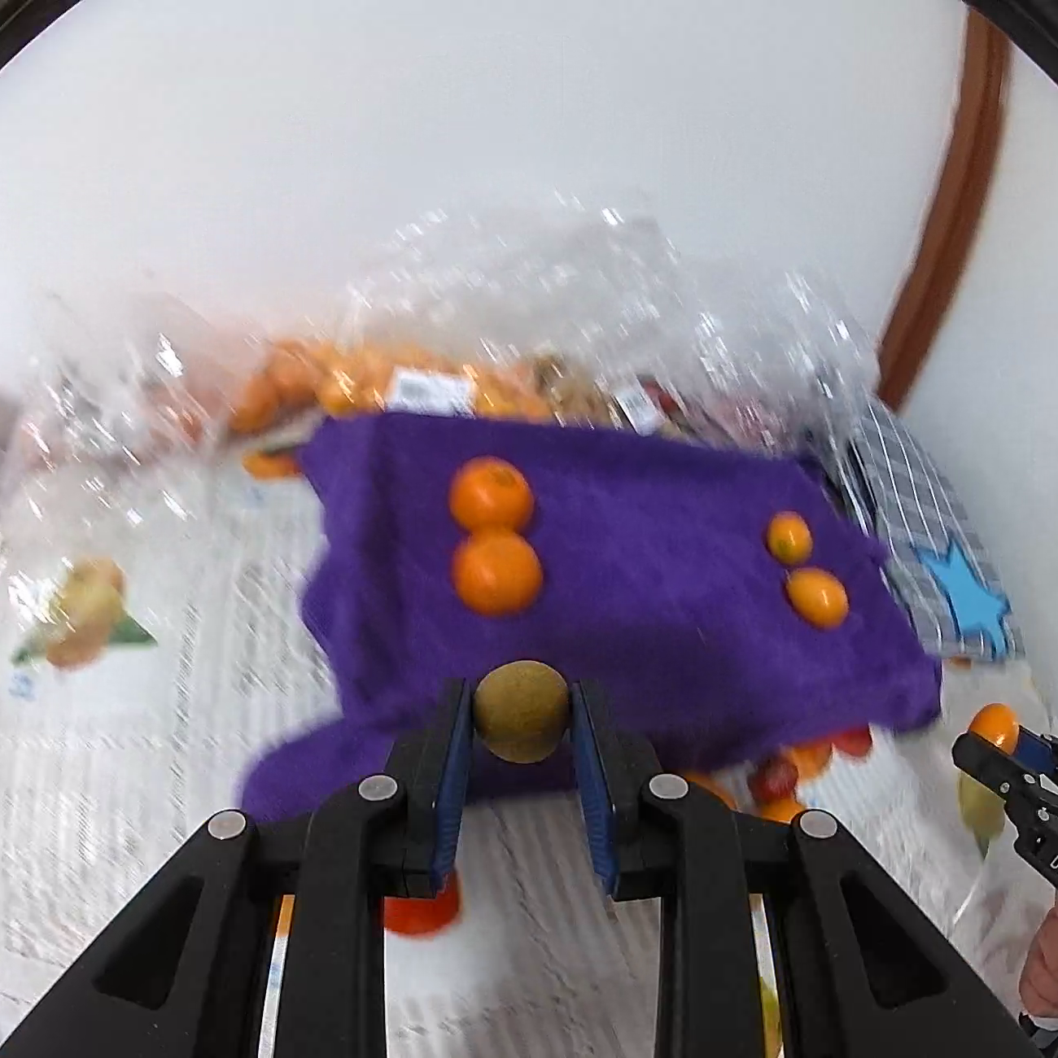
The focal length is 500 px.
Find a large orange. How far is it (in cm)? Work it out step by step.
Position in the image: (494, 567)
Opposite edges: (482, 530), (510, 614)
Apparent span = √((510 − 482)² + (614 − 530)²) = 89 px
True span ≈ 4.0 cm
Distance = focal length × true span / apparent span = 500 × 4.0 / 89 = 22.5 cm
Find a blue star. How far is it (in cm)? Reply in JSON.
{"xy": [950, 574], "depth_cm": 34.2}
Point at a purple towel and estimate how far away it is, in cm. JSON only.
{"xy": [661, 601], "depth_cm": 26.5}
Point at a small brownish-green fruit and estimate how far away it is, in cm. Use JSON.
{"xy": [521, 699], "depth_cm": 11.0}
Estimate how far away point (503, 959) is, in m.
0.134
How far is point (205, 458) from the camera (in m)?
0.268
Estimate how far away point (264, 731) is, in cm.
17.4
